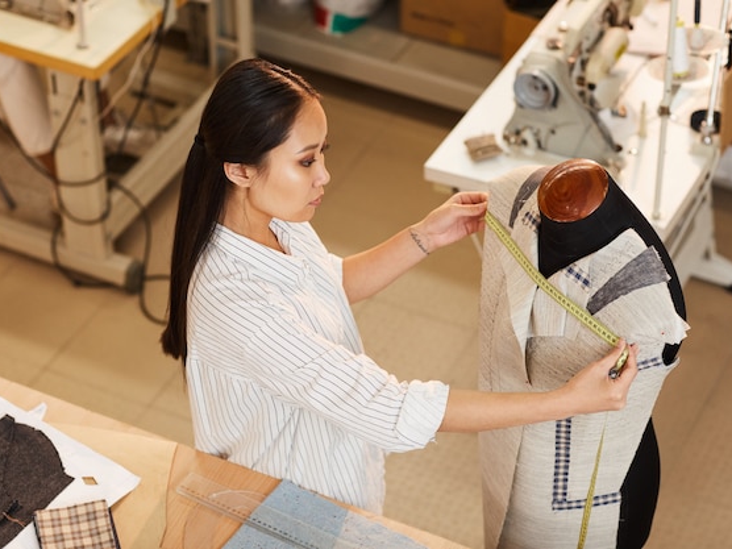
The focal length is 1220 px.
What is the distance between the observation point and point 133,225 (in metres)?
3.93

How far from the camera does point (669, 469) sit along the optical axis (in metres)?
3.15

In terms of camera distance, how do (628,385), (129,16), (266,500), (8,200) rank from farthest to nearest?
(8,200) > (129,16) > (266,500) > (628,385)

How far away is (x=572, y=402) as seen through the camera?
171cm

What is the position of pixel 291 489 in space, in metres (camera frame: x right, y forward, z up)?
(-0.12, 2.03, -0.36)

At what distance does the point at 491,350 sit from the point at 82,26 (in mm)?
1654

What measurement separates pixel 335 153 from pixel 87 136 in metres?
1.01

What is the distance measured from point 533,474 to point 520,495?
2.3 inches

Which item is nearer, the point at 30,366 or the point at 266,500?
the point at 266,500

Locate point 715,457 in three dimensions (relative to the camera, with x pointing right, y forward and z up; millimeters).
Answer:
(913, 3189, -478)

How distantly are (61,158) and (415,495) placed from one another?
1.42m

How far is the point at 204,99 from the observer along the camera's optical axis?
4.21 meters

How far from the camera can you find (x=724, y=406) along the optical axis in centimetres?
332

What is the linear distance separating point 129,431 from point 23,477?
211mm

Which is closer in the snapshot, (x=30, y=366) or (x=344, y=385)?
(x=344, y=385)

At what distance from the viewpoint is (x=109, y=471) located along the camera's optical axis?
6.84 feet

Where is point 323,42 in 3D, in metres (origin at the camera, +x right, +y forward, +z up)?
(-0.16, 4.42, 0.84)

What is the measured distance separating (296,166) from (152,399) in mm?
1651

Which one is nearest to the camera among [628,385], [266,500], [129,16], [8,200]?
[628,385]

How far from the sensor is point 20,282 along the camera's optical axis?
3.72m

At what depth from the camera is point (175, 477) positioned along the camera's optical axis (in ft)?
6.78

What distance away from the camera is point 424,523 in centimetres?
303

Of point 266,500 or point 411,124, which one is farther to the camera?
point 411,124
